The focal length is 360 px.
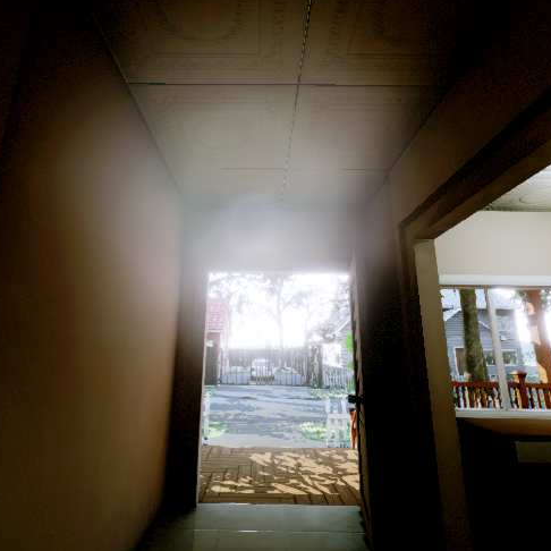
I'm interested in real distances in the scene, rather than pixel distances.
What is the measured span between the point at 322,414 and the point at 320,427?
9.70 feet

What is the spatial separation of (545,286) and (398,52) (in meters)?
3.19

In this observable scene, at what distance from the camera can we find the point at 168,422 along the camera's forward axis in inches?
128

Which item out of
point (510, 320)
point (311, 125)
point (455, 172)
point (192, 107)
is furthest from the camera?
point (510, 320)

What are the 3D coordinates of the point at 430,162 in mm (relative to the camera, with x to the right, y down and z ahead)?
(976, -721, 2307)

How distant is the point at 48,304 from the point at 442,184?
6.95 ft

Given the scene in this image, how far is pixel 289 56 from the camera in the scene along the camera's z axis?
1.82 metres

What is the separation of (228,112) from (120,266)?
3.88 feet

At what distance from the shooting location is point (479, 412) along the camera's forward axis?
359 centimetres

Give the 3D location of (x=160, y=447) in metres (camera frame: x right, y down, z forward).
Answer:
(-0.94, 1.39, 3.02)

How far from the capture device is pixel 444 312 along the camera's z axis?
112 ft

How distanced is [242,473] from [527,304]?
5.83m

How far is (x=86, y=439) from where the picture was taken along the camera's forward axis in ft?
5.58

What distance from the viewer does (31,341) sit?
124cm

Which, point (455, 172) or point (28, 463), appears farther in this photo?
point (455, 172)

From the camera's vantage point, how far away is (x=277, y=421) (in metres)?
13.2

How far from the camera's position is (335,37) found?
1.71 metres

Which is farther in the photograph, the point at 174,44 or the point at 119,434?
the point at 119,434

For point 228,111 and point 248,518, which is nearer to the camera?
point 228,111

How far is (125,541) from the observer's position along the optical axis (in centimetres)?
227

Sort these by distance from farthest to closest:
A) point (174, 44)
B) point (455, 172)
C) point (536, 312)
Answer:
point (536, 312)
point (455, 172)
point (174, 44)

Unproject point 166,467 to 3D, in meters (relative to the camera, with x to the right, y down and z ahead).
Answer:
(-0.96, 1.65, 3.23)

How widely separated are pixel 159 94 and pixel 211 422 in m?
12.3
